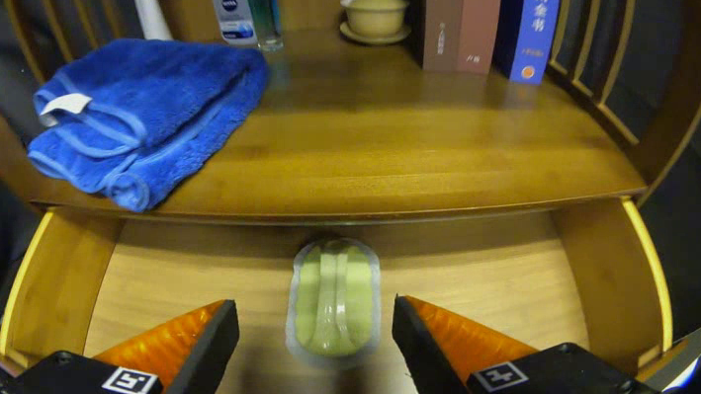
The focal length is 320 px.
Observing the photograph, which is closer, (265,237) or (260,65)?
(260,65)

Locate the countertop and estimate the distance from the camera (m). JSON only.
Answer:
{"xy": [388, 147], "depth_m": 0.222}

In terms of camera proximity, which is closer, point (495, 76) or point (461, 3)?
point (461, 3)

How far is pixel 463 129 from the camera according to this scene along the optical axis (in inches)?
9.17

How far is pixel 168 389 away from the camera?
0.07 m

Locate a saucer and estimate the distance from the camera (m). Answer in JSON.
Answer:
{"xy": [380, 40], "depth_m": 0.327}

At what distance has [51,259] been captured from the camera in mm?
188

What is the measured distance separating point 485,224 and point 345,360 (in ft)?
0.64

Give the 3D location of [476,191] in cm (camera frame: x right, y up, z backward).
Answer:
(7.9, 0.3, -19.3)

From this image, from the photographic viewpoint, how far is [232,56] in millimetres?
219

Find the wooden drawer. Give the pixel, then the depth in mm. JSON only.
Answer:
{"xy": [516, 285], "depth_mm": 261}

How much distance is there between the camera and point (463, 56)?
28.0 cm

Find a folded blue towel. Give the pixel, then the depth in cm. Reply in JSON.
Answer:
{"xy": [150, 118], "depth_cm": 17.0}

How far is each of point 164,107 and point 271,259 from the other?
0.579ft

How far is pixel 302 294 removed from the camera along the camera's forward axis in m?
0.25

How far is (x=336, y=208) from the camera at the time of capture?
0.19m

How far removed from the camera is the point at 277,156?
21.8 centimetres

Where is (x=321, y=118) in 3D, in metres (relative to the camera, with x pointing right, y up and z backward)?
(-0.022, 0.070, -0.246)

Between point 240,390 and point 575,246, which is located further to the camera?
point 575,246

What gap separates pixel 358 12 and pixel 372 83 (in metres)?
0.11

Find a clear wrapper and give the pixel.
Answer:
[334, 300]

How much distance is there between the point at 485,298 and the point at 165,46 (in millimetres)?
383
